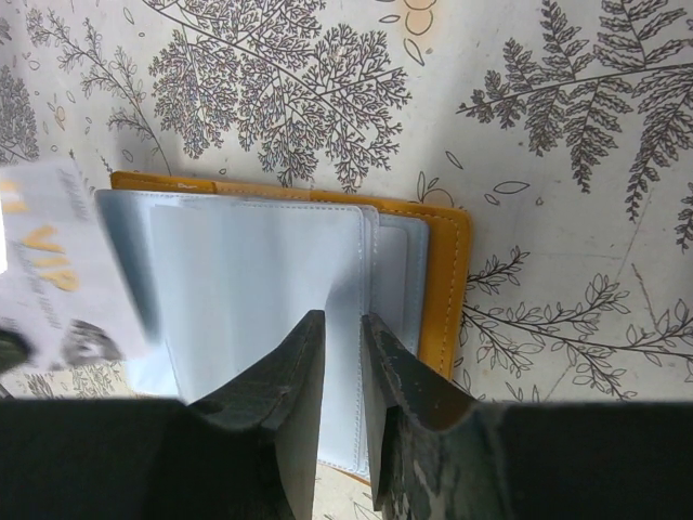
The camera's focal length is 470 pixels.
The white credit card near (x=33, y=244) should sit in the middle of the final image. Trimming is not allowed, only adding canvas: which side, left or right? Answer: left
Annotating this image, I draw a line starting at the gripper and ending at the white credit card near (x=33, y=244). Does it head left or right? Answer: left
